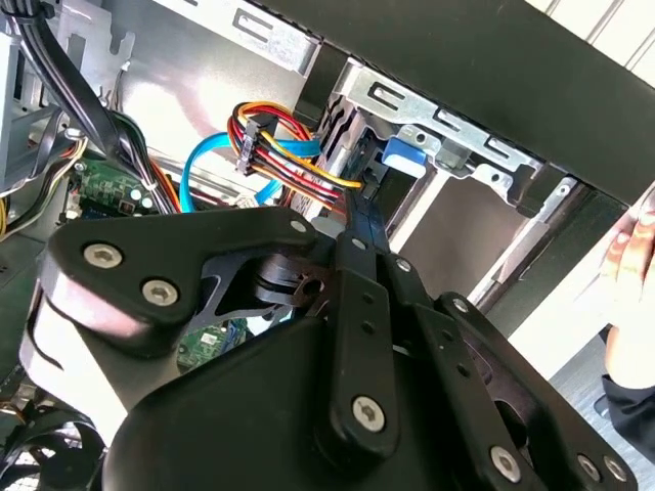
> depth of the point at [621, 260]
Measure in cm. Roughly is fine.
Roughly 37 centimetres.
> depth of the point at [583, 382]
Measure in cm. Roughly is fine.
Roughly 173 centimetres.
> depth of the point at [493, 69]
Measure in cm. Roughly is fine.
Roughly 13 centimetres.
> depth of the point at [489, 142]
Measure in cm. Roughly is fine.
Roughly 15 centimetres.
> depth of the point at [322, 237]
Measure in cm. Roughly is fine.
Roughly 13 centimetres.
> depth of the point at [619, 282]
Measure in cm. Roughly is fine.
Roughly 37 centimetres.
